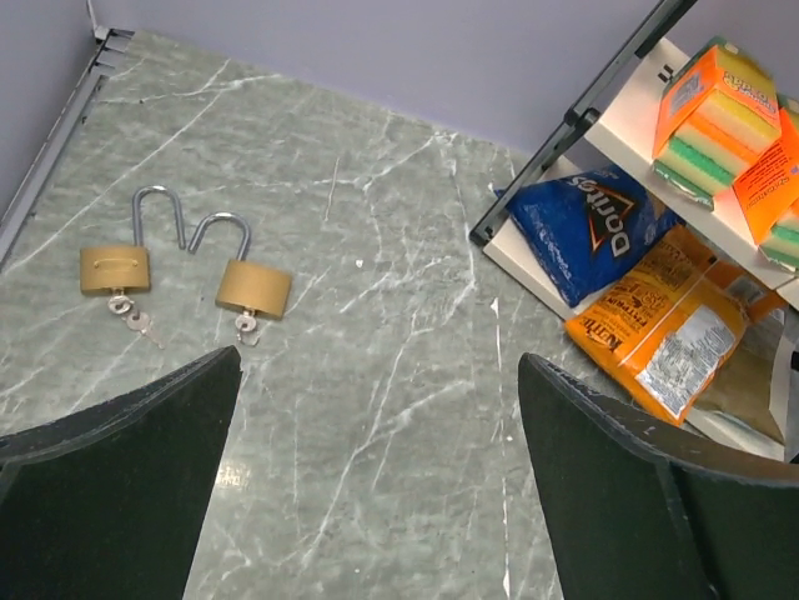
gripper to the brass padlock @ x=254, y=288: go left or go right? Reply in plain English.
The lateral correction needed for the brass padlock @ x=254, y=288 is to the left.

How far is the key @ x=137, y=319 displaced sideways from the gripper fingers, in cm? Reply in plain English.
Lining my fingers up with the key @ x=137, y=319 takes a sideways move of 24.2cm left.

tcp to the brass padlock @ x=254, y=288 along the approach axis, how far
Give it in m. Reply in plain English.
Projected onto the approach axis, the distance from the fingertips to the brass padlock @ x=254, y=288 comes to 0.244m.

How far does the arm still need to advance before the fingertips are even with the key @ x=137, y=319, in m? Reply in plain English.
The gripper's remaining advance to be level with the key @ x=137, y=319 is 0.195m.

